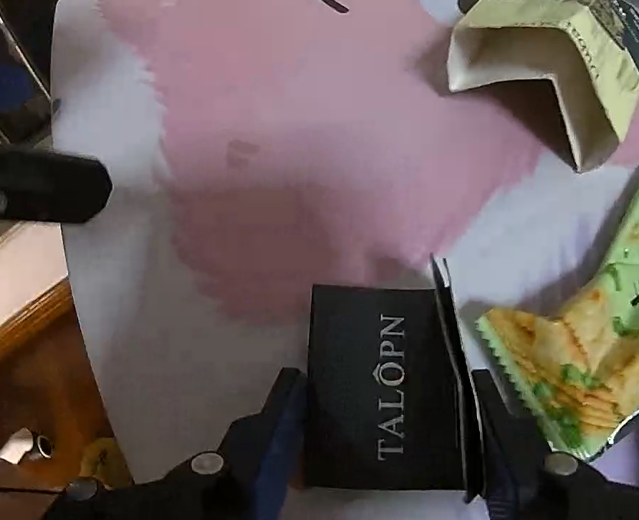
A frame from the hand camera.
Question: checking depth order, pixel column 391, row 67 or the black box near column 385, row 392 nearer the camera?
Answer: the black box near column 385, row 392

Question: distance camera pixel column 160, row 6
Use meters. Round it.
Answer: 0.22 m

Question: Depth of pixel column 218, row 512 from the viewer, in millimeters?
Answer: 71 mm

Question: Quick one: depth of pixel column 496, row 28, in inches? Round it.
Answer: 5 in

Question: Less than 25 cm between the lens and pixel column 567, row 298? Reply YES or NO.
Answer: YES

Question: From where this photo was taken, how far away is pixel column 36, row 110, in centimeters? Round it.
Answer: 60 cm

